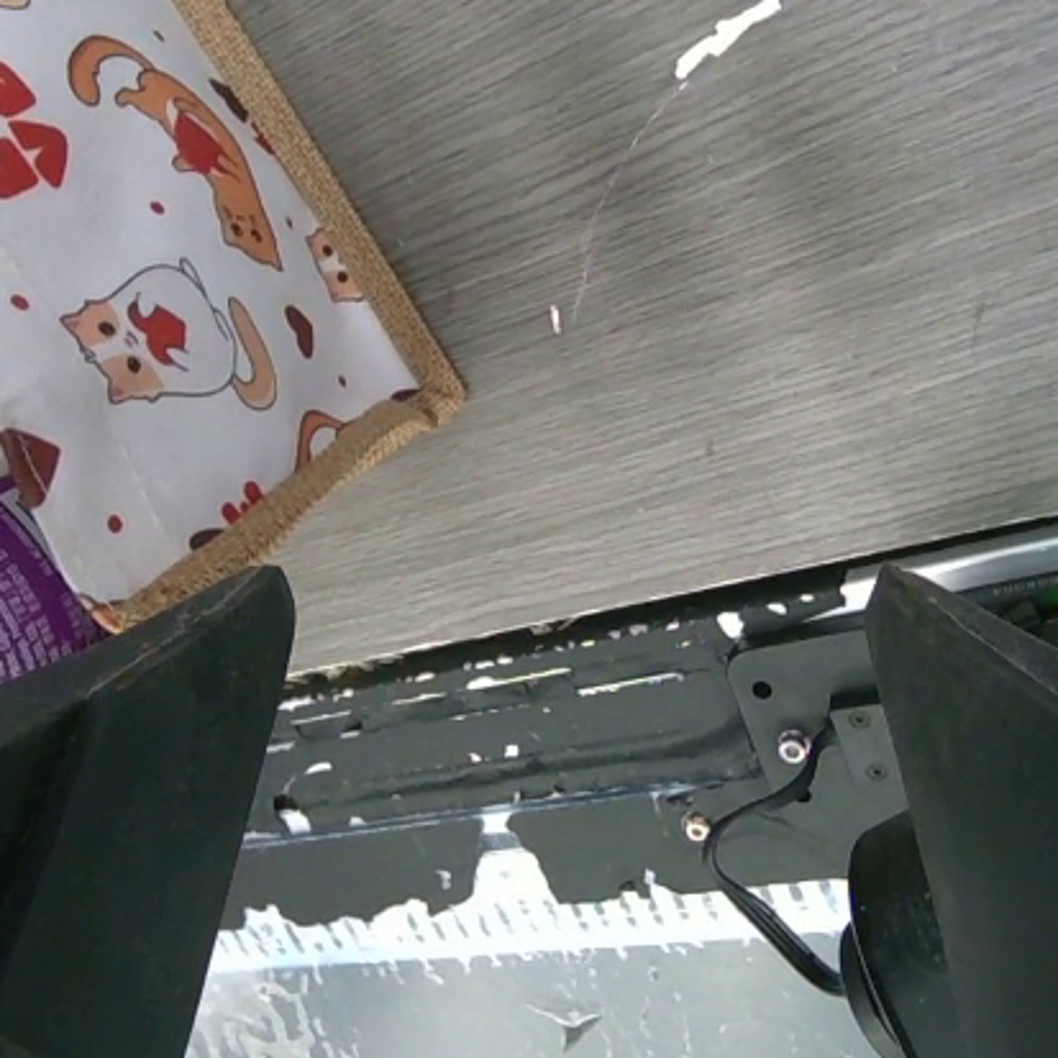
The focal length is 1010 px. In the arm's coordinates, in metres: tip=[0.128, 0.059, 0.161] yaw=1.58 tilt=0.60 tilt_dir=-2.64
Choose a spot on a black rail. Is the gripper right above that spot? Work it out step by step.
Black rail: pixel (554, 744)
Spot straight below the gripper: (753, 354)
Offset right in the picture ≈ -0.063 m
Offset up in the picture ≈ -0.147 m
Picture right, in the arm's axes = (cos(yaw), sin(yaw)) = (cos(1.58), sin(1.58)) = (-0.009, 1.000)
Picture up, in the arm's axes = (-sin(yaw), cos(yaw)) = (-1.000, -0.009)
Move = offset right × picture right + offset up × picture up = -0.063 × (-0.009, 1.000) + (-0.147) × (-1.000, -0.009) = (0.148, -0.062) m
Goal = tip + move = (0.128, 0.059) + (0.148, -0.062) = (0.276, -0.003) m
Distance to move = √(0.148² + (-0.062)²) = 0.160 m
Lined up (within 0.02 m)? 0.160 ≥ 0.02, so no
